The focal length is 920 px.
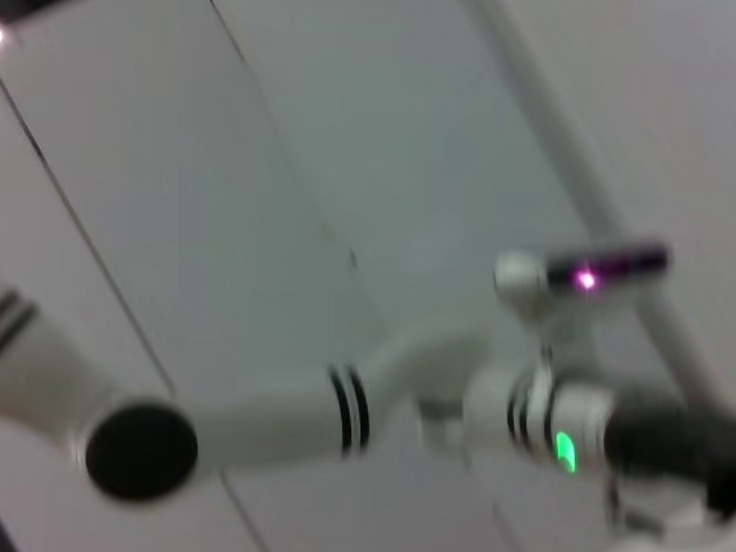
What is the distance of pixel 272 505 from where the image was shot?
1.569 metres

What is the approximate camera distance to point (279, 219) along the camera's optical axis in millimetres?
1518

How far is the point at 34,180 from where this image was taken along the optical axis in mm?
1543

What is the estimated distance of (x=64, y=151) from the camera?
154.1 centimetres

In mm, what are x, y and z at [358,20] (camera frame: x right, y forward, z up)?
(-15, 1465, 406)

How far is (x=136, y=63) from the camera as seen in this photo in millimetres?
1534

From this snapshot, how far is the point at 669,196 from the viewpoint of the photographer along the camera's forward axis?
3.950ft

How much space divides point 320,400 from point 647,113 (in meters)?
0.749

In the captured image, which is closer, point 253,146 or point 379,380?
point 379,380

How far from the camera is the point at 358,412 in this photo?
1.834 ft

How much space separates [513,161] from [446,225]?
5.71 inches

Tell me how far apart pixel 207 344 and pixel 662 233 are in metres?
0.750

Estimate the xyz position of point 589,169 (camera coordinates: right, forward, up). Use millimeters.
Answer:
(339, 1400, 164)

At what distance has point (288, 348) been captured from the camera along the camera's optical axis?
1532 millimetres

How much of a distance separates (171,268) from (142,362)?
16.5 centimetres

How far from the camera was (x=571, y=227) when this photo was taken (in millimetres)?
1412

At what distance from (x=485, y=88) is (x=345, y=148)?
9.54 inches

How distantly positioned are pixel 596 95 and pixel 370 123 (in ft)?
1.256

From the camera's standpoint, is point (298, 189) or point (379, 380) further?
point (298, 189)

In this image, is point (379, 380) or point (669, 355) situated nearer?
point (379, 380)

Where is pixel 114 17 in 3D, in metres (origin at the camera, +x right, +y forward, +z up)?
(-0.414, 1.534, 0.424)
